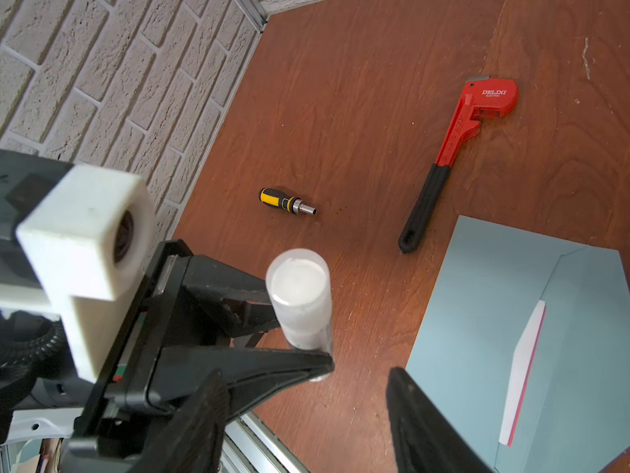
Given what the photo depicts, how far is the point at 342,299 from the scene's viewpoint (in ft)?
1.21

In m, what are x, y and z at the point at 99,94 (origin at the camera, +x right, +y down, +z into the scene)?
(-0.419, -0.258, 0.504)

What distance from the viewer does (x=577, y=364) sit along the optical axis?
24.3 centimetres

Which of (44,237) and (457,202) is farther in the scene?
(457,202)

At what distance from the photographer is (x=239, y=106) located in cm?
62.5

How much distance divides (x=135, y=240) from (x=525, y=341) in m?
0.33

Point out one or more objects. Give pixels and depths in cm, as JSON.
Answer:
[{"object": "letter", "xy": [523, 378], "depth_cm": 25.8}]

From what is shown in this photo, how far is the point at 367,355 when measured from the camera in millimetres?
332

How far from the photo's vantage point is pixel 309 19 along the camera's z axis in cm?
58.3

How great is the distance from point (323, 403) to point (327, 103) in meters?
0.44

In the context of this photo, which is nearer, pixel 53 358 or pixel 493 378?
pixel 53 358

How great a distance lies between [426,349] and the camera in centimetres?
30.1

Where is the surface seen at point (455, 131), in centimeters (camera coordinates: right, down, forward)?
(17.4, -12.2, 33.9)

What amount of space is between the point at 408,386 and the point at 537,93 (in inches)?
15.07

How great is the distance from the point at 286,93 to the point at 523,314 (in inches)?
20.39

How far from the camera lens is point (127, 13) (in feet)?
1.66

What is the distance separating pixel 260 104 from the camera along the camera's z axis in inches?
23.05

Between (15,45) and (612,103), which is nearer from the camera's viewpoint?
(612,103)
